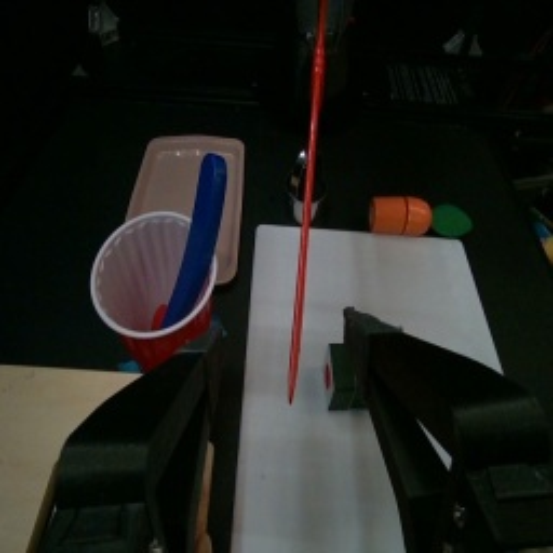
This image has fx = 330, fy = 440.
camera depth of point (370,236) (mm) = 438
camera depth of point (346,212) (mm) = 459
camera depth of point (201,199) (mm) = 272
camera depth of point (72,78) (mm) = 582
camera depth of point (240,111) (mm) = 566
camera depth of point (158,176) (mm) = 486
